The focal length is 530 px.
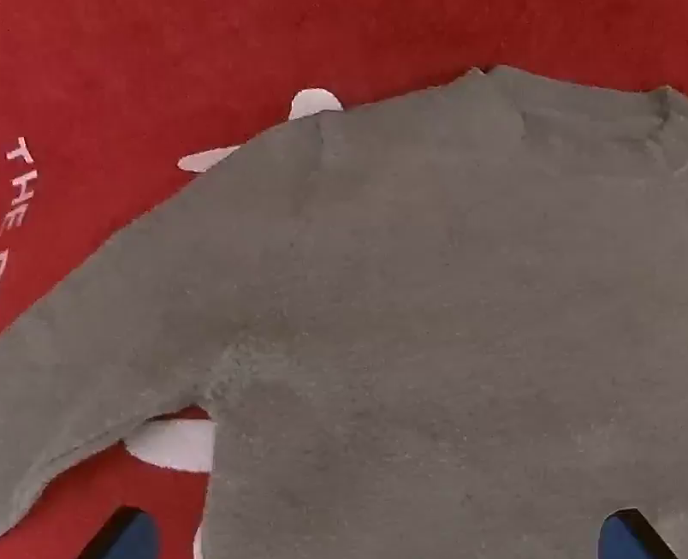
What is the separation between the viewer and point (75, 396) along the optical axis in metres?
0.260

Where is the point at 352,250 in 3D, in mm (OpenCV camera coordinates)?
(4, -15, 263)

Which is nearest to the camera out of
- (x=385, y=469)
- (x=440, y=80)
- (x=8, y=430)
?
(x=385, y=469)

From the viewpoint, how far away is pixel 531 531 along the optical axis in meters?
0.181

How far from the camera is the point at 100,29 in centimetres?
28.7

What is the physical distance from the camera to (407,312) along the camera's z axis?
0.241 meters

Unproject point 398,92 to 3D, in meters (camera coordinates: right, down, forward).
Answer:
(0.033, -0.122, 0.324)

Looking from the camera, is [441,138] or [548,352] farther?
[441,138]

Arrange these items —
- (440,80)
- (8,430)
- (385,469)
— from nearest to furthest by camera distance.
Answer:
(385,469) → (8,430) → (440,80)

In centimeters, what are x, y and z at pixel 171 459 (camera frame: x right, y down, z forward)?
(-8.6, 8.6, 23.9)

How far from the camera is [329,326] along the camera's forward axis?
0.246m

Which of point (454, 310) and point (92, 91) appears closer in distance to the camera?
point (454, 310)

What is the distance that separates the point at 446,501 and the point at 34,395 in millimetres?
237

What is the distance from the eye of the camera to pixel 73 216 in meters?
0.347

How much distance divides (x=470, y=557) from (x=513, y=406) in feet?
0.216

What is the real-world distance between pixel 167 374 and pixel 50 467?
0.284 feet

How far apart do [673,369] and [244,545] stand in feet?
0.667

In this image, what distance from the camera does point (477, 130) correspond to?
0.279 m

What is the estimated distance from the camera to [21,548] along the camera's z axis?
234 mm

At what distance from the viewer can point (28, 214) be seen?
366 millimetres

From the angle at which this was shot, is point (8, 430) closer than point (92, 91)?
Yes

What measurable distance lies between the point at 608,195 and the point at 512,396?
12.0 cm

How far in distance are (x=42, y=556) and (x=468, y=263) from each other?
0.918 feet
